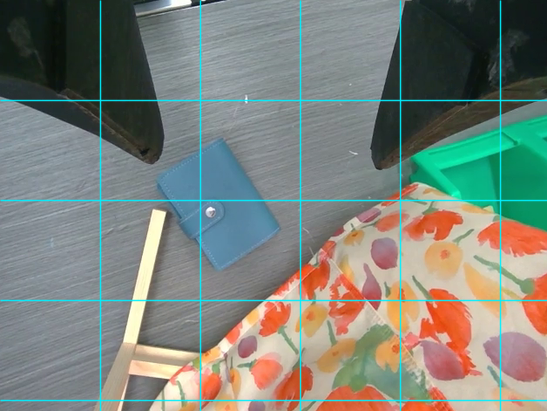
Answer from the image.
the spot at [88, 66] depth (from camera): 8.5 cm
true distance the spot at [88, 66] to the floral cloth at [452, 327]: 19.3 cm
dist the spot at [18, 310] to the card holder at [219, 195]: 21.1 cm
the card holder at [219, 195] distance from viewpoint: 34.2 cm
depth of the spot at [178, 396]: 29.7 cm
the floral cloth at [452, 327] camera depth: 19.1 cm
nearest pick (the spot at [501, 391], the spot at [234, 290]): The spot at [501, 391]
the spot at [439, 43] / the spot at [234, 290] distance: 31.7 cm
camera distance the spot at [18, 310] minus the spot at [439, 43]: 23.9 cm
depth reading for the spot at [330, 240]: 31.9 cm
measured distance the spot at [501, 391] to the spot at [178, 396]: 23.2 cm
